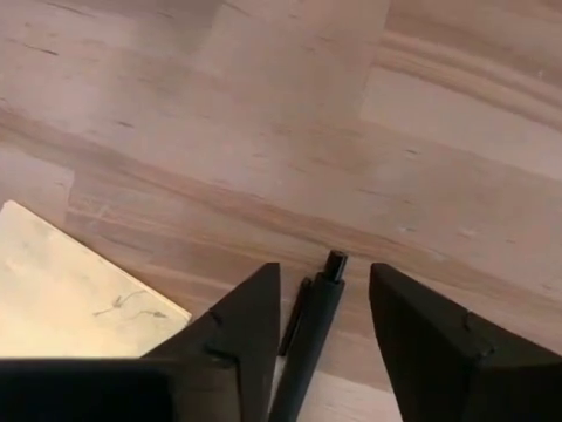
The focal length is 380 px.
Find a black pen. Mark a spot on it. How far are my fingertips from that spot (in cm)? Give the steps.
Where the fingertips would meet: pixel (332, 277), depth ≈ 10.9 cm
Black pen: pixel (306, 328), depth ≈ 12.9 cm
Ahead = object depth − fingertip depth = 12.9 − 10.9 = 2.0 cm
Right of the fingertips ≈ -0.7 cm
Down from the fingertips ≈ 2.1 cm
Straight-line distance = √(ahead² + right² + down²) = √(2.0² + (-0.7)² + 2.1²) = 3.0 cm
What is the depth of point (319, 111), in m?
0.12
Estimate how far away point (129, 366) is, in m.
0.04
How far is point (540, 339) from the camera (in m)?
0.13
